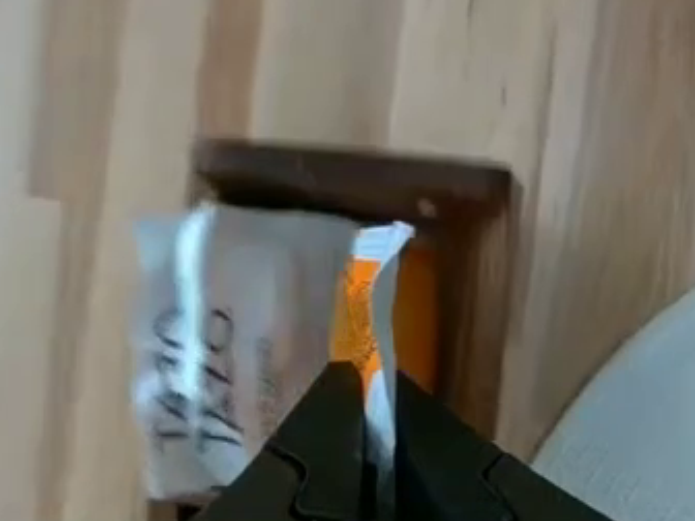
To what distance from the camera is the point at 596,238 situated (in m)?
0.199

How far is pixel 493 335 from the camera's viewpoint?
0.196m

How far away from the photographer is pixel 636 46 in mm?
203

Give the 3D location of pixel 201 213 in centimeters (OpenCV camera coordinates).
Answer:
(-3.1, -1.0, 14.1)

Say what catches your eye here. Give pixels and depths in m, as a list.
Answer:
- silver-white sachet (212,373): 0.140 m

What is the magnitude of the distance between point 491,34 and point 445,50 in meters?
0.014

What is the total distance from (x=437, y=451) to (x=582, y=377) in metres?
0.135

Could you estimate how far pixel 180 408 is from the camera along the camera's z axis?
13.9 cm

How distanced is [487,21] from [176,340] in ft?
0.444

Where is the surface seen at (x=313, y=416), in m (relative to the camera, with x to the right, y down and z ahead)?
(-0.004, 0.020, 0.084)

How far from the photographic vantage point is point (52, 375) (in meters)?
0.209

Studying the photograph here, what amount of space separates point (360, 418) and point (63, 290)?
0.157 meters

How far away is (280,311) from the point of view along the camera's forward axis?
14.6cm

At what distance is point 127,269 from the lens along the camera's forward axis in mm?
209

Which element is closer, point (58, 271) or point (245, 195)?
point (245, 195)

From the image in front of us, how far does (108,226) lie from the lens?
21.1 cm

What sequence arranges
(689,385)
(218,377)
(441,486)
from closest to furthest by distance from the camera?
1. (441,486)
2. (218,377)
3. (689,385)

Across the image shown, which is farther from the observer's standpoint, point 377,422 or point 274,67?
point 274,67
